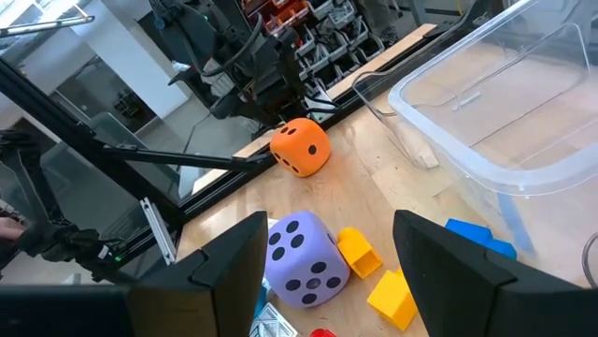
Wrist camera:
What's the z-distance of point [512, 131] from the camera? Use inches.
14.5 inches
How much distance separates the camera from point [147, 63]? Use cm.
464.4 centimeters
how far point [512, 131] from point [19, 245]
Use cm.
92.4 centimeters
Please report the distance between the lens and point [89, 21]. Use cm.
422.1 centimeters
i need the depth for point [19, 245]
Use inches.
25.1 inches
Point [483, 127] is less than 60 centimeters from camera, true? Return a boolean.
True
